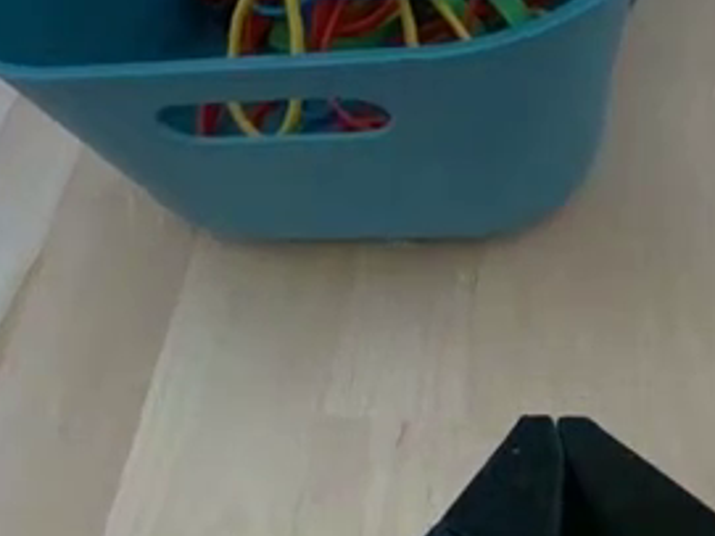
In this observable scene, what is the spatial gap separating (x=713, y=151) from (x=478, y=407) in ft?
0.298

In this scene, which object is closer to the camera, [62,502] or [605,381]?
[605,381]

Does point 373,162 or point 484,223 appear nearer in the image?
point 373,162

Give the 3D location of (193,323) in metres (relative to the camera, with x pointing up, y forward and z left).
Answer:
(-0.015, 0.229, 0.042)

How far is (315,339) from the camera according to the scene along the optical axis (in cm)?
21.7

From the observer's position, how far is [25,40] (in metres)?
0.206

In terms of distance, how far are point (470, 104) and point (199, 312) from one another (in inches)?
4.06

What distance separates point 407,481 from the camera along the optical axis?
19.1cm

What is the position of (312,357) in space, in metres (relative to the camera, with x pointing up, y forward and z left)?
(-0.022, 0.214, 0.011)

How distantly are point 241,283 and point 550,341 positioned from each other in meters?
0.084

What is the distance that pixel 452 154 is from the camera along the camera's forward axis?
17.7 centimetres

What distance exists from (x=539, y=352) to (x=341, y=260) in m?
0.059

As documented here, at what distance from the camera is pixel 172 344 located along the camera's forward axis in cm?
22.7

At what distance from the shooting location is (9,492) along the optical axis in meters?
0.218

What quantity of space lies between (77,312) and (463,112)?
130 mm

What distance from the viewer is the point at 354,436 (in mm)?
200

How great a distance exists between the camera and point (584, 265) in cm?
20.7

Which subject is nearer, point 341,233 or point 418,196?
point 418,196

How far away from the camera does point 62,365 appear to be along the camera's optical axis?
23.4 centimetres

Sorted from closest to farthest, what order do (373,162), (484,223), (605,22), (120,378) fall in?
(605,22) → (373,162) → (484,223) → (120,378)

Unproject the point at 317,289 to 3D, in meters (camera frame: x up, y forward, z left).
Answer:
(-0.006, 0.224, 0.010)

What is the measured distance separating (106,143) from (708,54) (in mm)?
158

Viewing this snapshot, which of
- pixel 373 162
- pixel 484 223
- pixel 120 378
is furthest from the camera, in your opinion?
pixel 120 378
